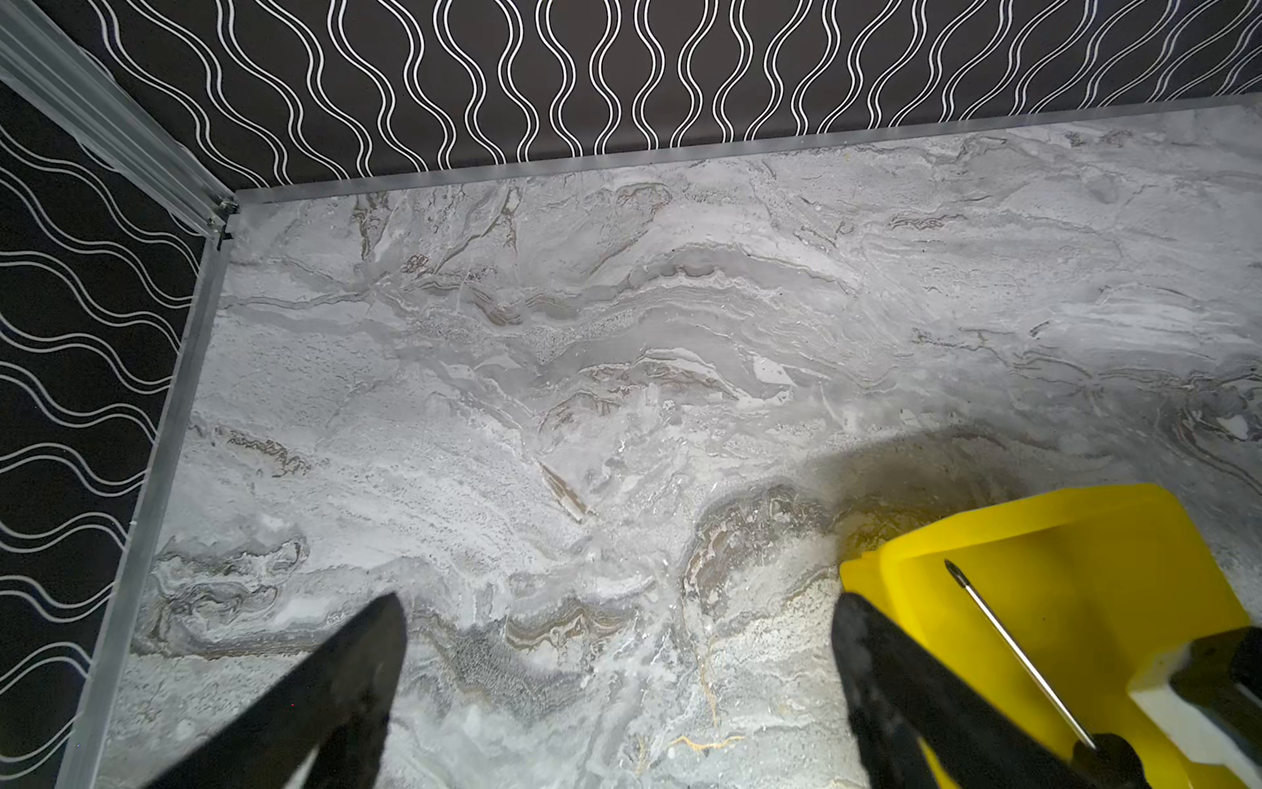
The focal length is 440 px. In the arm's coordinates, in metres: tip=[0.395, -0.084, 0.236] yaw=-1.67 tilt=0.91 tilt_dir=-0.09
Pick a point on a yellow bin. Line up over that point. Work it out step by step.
Yellow bin: at (1093, 568)
Going straight down, the gripper lands at: (623, 608)
Offset right in the picture: about 0.314 m
Offset up in the picture: about 0.018 m
Picture right, in the arm's axes = (cos(yaw), sin(yaw)) = (cos(-1.67), sin(-1.67)) = (-0.099, -0.995)
Picture up, in the arm's axes = (-sin(yaw), cos(yaw)) = (0.995, -0.099)
Move = offset right * picture right + offset up * picture up = 0.314 * (-0.099, -0.995) + 0.018 * (0.995, -0.099) = (-0.013, -0.314) m
Goal = tip + move = (0.395, -0.084) + (-0.013, -0.314) = (0.382, -0.398) m
Distance to move = sqrt((-0.013)^2 + (-0.314)^2) = 0.314 m
Lined up before moving (within 0.02 m)? 0.314 >= 0.02, so no
